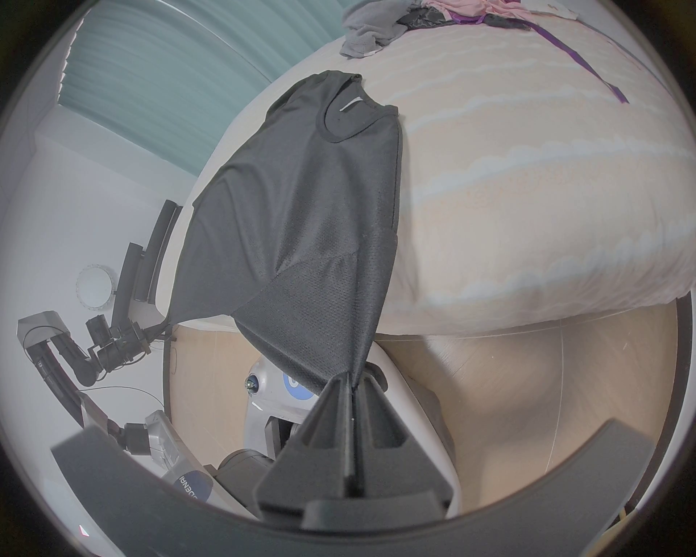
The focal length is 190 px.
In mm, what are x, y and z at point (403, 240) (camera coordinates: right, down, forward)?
(36, -25, 118)

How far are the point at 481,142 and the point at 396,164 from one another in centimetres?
6.6

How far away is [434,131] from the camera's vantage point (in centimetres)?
12.1

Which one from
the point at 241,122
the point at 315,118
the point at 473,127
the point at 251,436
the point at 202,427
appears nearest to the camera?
the point at 473,127

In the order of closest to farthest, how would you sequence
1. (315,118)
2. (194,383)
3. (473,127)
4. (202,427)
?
(473,127)
(315,118)
(202,427)
(194,383)

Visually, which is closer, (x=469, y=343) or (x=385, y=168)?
(x=385, y=168)

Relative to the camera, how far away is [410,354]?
464 millimetres

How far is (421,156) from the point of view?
0.122 metres

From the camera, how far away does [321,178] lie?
0.548 ft

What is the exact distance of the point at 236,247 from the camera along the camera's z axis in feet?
0.722

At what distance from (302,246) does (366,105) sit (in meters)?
0.176

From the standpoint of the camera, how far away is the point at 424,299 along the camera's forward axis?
0.412 feet

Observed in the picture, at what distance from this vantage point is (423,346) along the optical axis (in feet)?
1.488

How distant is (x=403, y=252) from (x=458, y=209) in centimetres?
4.4

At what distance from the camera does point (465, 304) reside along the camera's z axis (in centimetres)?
11.3

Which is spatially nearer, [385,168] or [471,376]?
[385,168]

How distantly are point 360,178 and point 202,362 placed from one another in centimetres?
163.0

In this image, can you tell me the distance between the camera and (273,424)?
1.160 feet

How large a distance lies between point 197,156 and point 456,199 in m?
2.815

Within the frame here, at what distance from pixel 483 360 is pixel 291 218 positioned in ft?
1.639

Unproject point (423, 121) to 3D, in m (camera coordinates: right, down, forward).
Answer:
(0.068, -0.139, 0.130)

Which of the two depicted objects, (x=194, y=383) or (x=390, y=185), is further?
(x=194, y=383)

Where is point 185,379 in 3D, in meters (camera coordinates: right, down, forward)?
(-1.508, 0.939, 1.268)
